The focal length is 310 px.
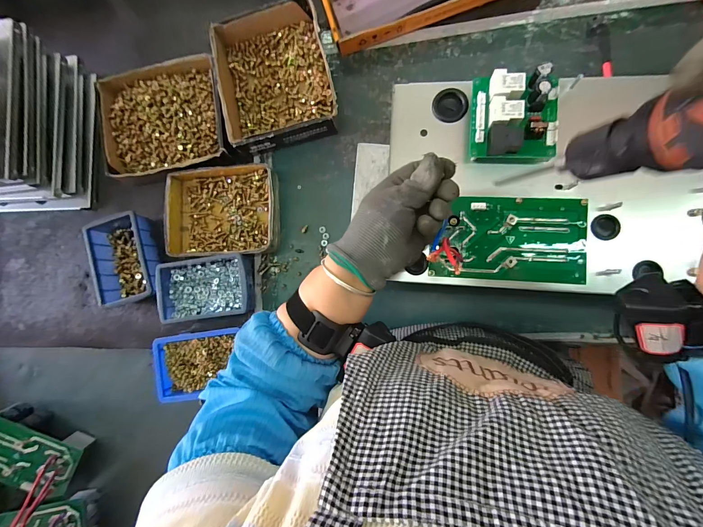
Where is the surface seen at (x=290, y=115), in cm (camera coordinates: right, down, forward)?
(-10.1, -24.7, 51.9)

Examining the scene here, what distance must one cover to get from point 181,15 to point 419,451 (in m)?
0.85

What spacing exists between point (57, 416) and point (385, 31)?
85.0 centimetres

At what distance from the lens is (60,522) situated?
47.9cm

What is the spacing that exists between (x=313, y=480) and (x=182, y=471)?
4.13 inches

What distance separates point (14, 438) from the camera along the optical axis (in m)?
0.49

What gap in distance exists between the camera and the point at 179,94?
50.7cm

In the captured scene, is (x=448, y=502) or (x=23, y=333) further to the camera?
(x=23, y=333)

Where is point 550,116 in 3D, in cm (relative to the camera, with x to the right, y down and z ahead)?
(22.1, -16.3, 34.6)

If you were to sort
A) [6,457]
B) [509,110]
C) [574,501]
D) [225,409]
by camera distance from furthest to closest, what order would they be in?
[6,457] → [509,110] → [225,409] → [574,501]

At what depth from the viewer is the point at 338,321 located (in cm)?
30.1

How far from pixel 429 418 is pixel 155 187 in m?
0.59

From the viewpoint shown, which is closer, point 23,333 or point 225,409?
point 225,409

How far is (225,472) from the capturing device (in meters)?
0.21

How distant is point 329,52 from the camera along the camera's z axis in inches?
20.78

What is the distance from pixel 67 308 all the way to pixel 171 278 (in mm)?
239

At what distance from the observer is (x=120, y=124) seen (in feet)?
1.72

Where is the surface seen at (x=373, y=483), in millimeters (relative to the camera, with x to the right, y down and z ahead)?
(12, 118, 168)

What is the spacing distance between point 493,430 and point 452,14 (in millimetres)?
577

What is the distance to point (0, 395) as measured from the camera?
0.56 metres

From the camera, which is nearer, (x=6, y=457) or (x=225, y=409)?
(x=225, y=409)

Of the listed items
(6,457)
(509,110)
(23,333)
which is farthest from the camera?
(23,333)

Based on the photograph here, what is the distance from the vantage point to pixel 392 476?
0.17m
